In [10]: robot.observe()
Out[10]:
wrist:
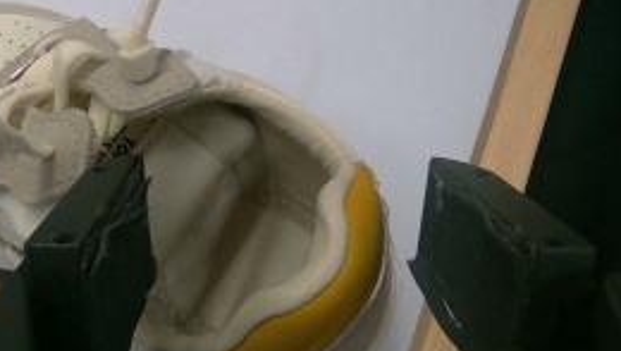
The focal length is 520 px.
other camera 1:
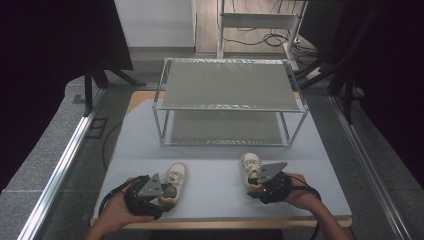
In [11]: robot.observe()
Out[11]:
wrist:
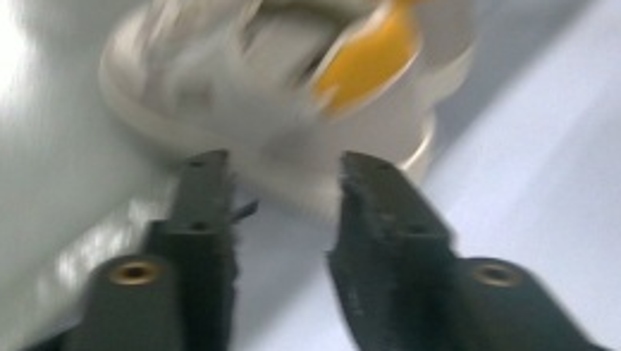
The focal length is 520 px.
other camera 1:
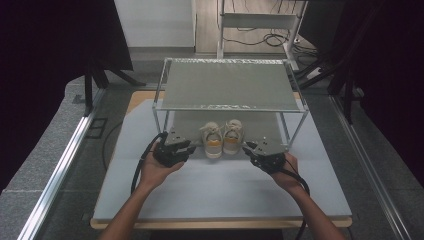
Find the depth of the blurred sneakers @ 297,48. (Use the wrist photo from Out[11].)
approx. 16.6 cm
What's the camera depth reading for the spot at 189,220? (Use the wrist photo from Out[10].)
approx. 12.6 cm
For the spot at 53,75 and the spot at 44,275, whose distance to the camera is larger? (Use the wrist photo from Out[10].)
the spot at 53,75
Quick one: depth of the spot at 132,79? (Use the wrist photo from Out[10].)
approx. 10.1 cm
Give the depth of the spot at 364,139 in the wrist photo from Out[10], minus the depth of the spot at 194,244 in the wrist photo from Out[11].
9.9 cm
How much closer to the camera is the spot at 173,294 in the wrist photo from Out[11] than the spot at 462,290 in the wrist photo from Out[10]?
2.6 cm
